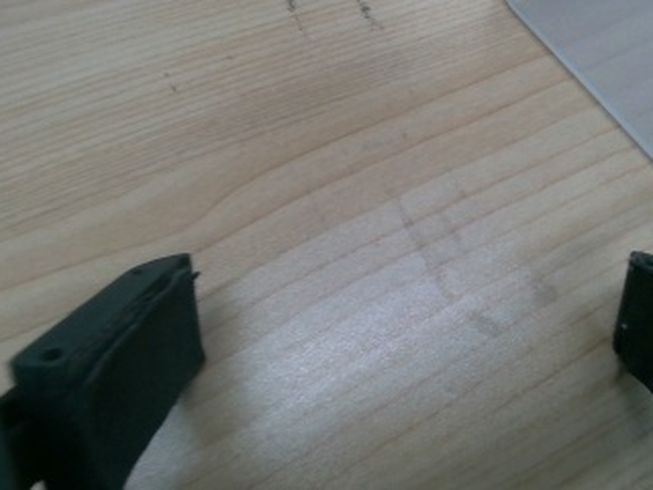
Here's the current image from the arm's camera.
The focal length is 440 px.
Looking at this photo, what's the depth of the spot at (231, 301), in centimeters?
The camera is 10.4cm from the spot at (231, 301).

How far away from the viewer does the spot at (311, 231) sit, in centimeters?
The depth is 11.0cm.

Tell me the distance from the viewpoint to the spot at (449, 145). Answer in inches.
The depth is 4.6in.

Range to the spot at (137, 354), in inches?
The camera is 2.7in from the spot at (137, 354).

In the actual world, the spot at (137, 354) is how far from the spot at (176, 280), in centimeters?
They're about 1.4cm apart.

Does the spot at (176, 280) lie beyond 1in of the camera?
Yes.

